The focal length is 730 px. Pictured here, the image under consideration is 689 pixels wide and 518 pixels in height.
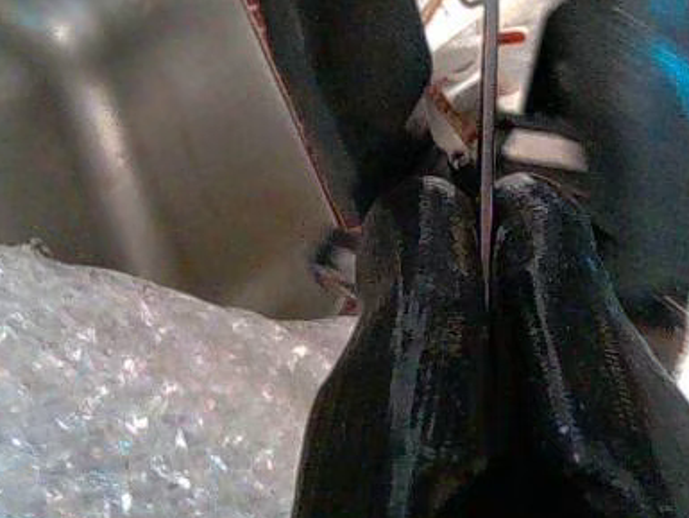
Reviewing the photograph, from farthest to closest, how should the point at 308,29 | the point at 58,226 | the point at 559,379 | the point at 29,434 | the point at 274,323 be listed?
the point at 58,226 → the point at 274,323 → the point at 29,434 → the point at 308,29 → the point at 559,379

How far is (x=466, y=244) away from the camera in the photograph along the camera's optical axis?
7.8 centimetres

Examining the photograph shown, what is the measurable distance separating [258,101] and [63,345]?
1.131 feet

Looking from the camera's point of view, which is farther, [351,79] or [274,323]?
[274,323]

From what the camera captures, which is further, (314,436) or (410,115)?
(410,115)

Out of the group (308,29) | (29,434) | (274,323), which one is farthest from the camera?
(274,323)

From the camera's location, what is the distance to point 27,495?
14.7 cm

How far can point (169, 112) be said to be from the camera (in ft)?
1.70

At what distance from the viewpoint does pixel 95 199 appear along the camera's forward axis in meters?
0.51

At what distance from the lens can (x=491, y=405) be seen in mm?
63

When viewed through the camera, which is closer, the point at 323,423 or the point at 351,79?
the point at 323,423

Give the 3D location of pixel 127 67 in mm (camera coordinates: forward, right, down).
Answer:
(530, -154, -137)

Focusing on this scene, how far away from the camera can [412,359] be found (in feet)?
0.21

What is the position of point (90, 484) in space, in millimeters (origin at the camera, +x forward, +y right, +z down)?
(159, -51, 46)

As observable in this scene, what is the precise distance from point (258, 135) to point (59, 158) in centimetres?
13.2

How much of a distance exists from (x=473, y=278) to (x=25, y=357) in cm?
11.7

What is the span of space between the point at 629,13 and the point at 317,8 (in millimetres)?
39

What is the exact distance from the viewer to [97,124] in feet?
1.73

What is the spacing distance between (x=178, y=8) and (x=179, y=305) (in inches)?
14.49

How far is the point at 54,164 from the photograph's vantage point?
495 mm

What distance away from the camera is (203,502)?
0.18 meters

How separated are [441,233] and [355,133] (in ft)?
0.12

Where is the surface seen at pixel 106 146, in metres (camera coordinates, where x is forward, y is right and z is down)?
(0.523, -0.165, -0.079)
